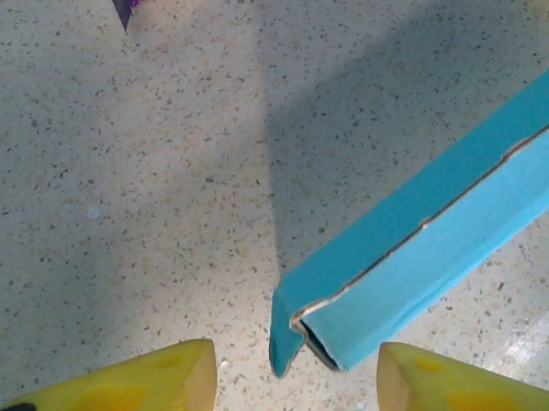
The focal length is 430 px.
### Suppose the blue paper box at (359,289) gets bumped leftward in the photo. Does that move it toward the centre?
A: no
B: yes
B

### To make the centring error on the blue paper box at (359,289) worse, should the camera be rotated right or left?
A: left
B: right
A

